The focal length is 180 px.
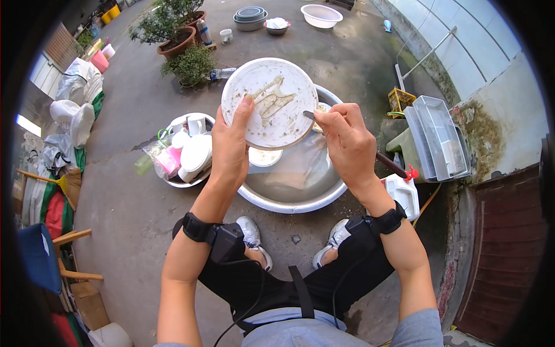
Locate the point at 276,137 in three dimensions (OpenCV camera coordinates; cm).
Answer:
(-0.8, -6.1, 25.7)

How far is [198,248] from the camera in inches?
9.30

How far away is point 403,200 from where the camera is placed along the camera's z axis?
0.513m

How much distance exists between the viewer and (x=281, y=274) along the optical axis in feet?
2.234

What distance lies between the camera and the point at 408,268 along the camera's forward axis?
225 mm

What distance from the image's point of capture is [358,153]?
219 millimetres

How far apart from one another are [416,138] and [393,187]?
20.5 cm

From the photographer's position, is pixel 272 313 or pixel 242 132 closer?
pixel 242 132

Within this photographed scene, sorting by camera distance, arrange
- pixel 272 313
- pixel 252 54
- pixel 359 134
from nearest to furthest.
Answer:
1. pixel 359 134
2. pixel 272 313
3. pixel 252 54

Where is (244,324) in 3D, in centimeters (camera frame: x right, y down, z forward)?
(-10.1, 39.0, 34.9)

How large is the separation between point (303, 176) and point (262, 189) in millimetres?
177

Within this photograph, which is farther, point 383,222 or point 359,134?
point 383,222

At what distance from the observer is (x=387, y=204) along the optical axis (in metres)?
0.242

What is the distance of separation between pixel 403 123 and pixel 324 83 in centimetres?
51.4

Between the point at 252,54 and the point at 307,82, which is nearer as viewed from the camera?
the point at 307,82

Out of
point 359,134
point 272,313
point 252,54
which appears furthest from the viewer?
point 252,54

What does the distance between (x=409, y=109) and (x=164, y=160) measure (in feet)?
3.235

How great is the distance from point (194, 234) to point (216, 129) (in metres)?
0.156

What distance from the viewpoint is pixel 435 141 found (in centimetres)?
46.3

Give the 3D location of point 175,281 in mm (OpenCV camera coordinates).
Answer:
(-173, 166, 213)

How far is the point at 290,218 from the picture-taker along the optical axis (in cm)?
73.4

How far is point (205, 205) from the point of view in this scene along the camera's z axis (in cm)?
22.8

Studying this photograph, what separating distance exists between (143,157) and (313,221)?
0.764m
